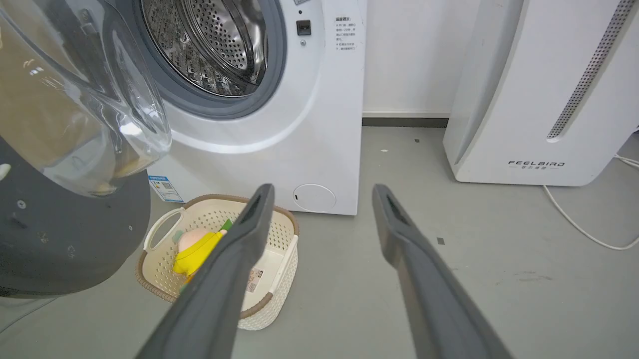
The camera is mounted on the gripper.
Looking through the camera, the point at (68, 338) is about 51.0 cm away.
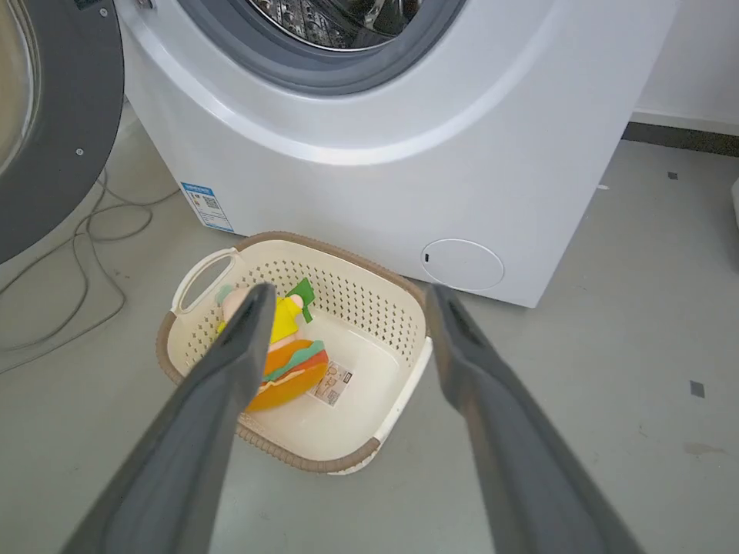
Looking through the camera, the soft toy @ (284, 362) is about 46.8 cm away.
